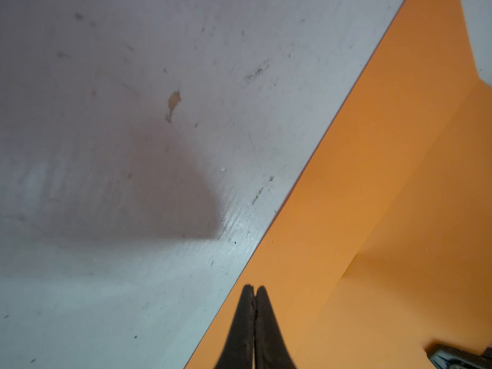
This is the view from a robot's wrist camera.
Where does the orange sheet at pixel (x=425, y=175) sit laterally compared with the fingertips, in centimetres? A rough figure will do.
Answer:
14 centimetres to the right or so.
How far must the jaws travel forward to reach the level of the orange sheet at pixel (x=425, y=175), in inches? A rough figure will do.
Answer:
3 inches or so.
